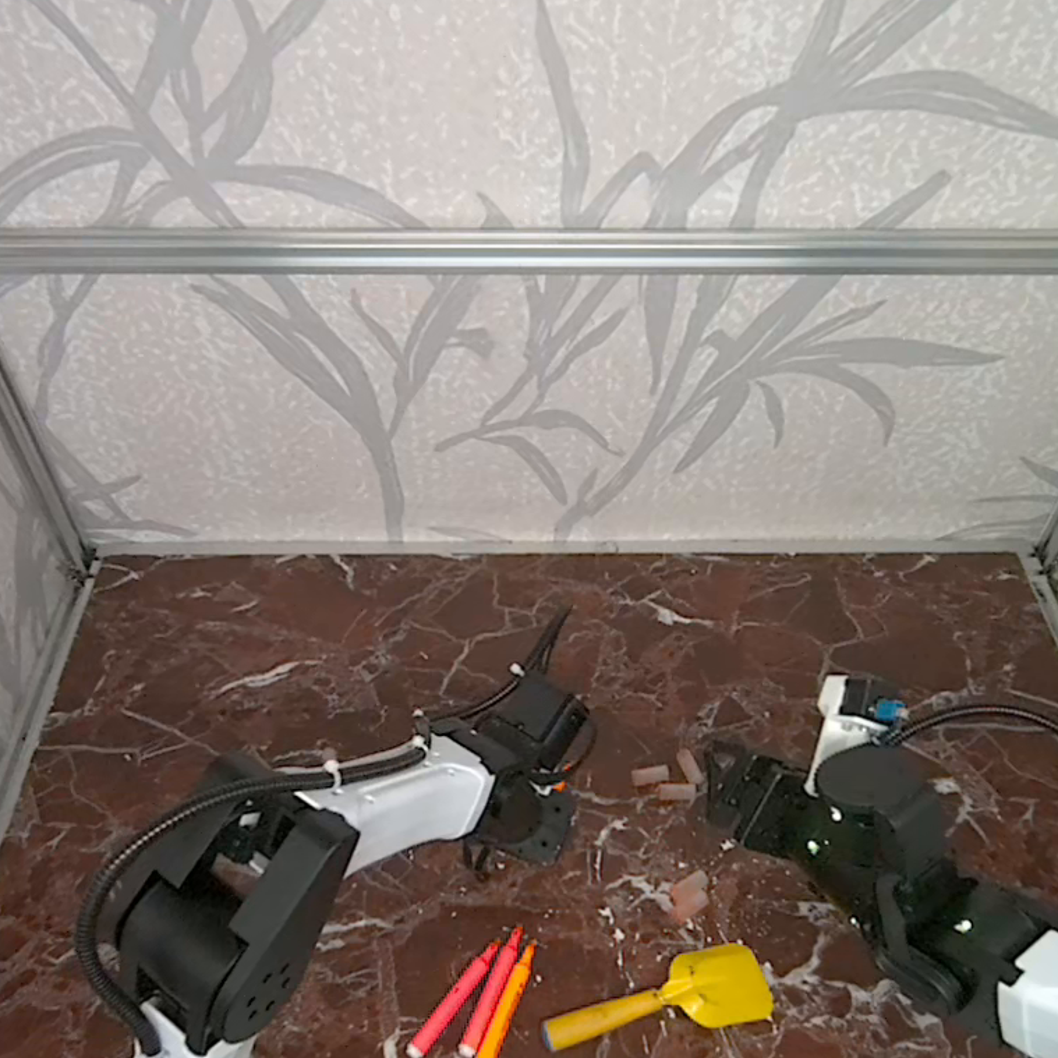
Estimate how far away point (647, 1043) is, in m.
0.869
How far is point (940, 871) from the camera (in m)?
0.626
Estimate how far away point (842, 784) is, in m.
0.629
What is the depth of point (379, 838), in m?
0.609
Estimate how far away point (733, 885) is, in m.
0.961
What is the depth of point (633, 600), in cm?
119.2
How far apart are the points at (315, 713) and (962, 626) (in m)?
0.731
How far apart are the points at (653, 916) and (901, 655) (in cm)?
43.8
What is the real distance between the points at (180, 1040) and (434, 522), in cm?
79.8
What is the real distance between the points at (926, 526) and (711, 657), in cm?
35.2
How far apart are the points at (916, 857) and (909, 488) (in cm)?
72.8
